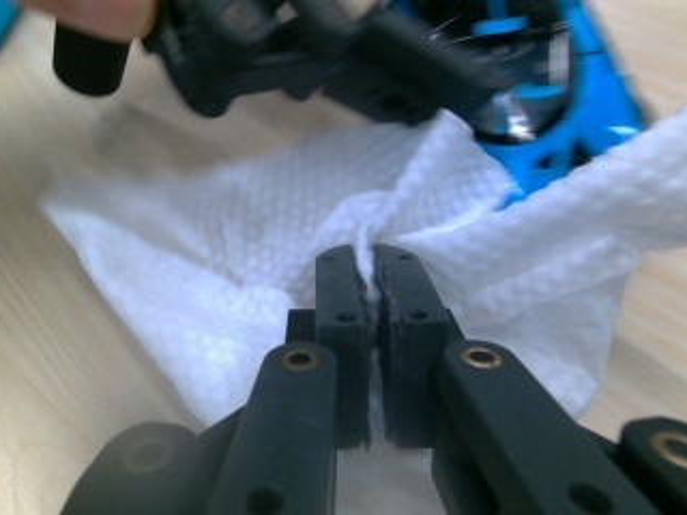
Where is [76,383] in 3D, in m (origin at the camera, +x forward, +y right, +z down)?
(0.130, -0.077, 0.036)

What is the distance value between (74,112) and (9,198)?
4.6 centimetres

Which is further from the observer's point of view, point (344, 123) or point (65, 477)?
point (344, 123)

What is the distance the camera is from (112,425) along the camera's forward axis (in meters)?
0.12

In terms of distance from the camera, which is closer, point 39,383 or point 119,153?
point 39,383

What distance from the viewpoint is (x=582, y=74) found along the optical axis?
0.13 m

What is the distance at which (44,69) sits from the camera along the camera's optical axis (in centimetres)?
21.0

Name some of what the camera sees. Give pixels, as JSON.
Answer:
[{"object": "white wet wipe", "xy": [280, 258]}]

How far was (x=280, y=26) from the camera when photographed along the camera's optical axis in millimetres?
91

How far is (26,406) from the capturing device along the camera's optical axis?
0.13 m

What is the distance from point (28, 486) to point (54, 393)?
24 mm

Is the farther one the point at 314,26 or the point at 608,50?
the point at 608,50

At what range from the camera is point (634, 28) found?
0.17 metres

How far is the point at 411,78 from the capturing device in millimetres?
103

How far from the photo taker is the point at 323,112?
17.0 centimetres

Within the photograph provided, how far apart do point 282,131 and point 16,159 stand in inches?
4.35

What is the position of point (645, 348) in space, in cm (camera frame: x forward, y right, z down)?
(11.5, 7.3, 2.2)

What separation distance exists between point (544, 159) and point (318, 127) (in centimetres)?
8.0
